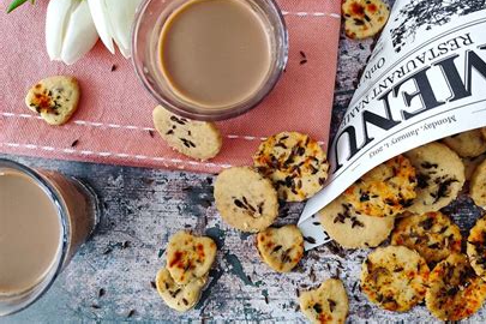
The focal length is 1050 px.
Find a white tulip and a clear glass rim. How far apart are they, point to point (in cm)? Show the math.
White tulip: pixel (114, 5), depth ≈ 55.5 cm
Clear glass rim: pixel (213, 112), depth ≈ 54.7 cm
Offset across the image ≈ 7.7 cm
Depth offset = 55.5 - 54.7 = 0.8 cm
Straight-line distance = √(offset across the image² + depth offset²) = √(7.7² + 0.8²) = 7.7 cm
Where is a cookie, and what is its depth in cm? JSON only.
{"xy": [353, 225], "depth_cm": 57.4}
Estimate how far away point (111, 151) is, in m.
0.57
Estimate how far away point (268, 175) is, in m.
0.57
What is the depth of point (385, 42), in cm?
57.4
